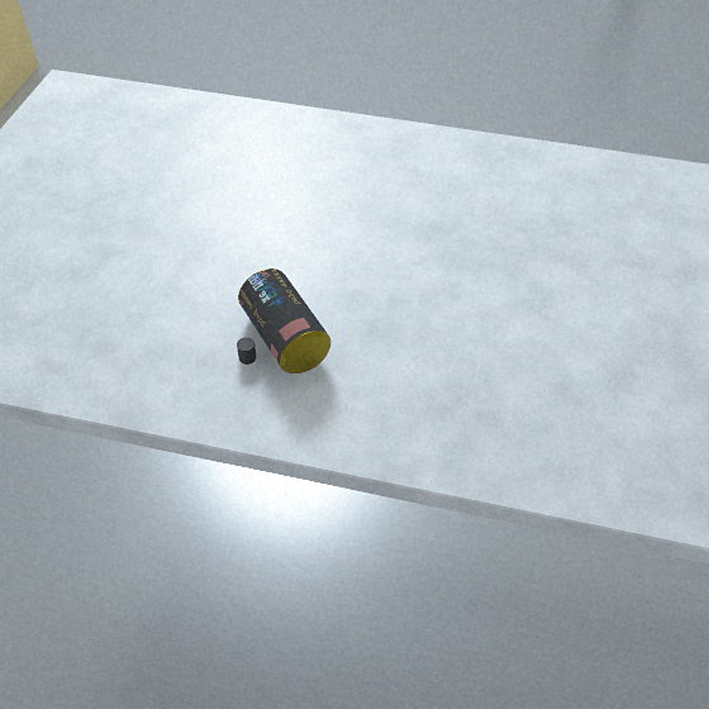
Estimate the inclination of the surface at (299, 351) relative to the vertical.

~1°.

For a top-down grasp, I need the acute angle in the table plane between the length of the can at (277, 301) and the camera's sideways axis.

~60°.

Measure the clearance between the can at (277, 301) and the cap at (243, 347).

~1 cm.

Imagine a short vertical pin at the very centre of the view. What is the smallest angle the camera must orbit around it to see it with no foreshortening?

~51°.

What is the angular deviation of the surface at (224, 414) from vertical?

~90°.

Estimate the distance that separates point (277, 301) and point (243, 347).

~7 cm.

